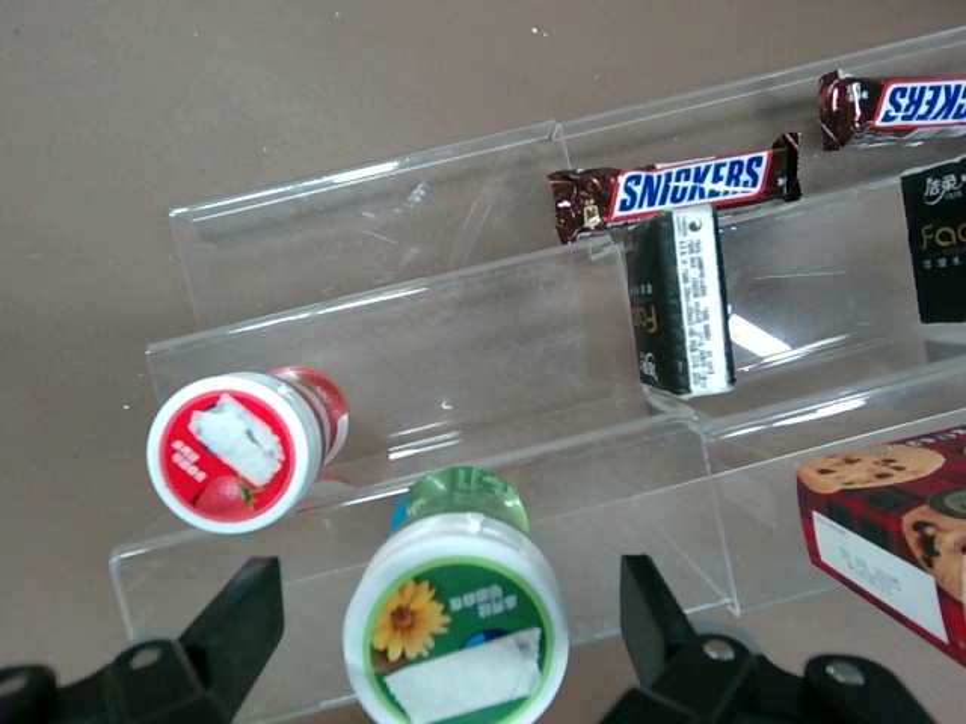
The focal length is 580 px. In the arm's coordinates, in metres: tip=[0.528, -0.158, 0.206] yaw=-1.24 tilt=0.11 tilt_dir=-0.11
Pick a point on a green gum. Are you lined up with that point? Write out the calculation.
Green gum: pixel (458, 620)
Spot straight below the gripper: (453, 562)
Gap right in the image ~ 0.002 m
Gap up in the image ~ -0.008 m
Image right, in the arm's axes = (cos(yaw), sin(yaw)) = (cos(-1.24), sin(-1.24)) = (0.325, -0.946)
Image up, in the arm's axes = (-sin(yaw), cos(yaw)) = (0.946, 0.325)
Move = gap right * image right + gap up * image up = 0.002 * (0.325, -0.946) + (-0.008) * (0.946, 0.325) = (-0.007, -0.004) m
Target = tip + move = (0.528, -0.158) + (-0.007, -0.004) = (0.521, -0.162) m
Length of the move = sqrt((-0.007)**2 + (-0.004)**2) = 0.008 m
Lined up (within 0.02 m)? 0.008 < 0.02, so yes
